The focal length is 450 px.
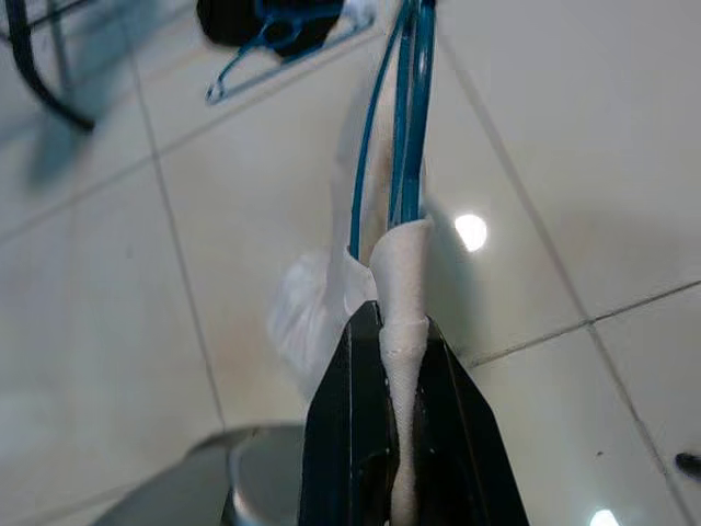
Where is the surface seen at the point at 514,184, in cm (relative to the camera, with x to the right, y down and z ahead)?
(27.3, -12.1, 72.8)

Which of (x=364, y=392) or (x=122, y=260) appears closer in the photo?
(x=364, y=392)

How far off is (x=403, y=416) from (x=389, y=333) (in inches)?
0.55

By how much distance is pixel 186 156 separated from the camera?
0.917 meters

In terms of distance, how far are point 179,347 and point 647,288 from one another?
795 millimetres

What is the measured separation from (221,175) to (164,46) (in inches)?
14.12

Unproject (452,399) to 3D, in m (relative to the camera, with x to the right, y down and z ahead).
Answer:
(0.017, 0.023, 0.072)

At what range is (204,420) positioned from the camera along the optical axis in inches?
31.72

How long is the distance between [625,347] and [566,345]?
0.078 meters

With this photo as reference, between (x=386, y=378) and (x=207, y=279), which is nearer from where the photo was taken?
(x=386, y=378)

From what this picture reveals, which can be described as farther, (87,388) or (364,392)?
(87,388)

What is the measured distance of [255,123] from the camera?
34.48 inches

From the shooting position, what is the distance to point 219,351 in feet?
2.687

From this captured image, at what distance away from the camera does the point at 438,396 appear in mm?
72

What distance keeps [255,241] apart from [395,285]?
2.540 feet

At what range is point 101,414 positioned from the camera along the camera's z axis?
33.84 inches

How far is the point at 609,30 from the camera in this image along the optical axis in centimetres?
82.3

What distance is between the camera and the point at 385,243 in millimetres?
89

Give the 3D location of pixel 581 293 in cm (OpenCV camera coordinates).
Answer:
(35.0, 5.3, 66.3)

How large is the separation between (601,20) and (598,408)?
2.292ft

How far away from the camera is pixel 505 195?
72.6 centimetres
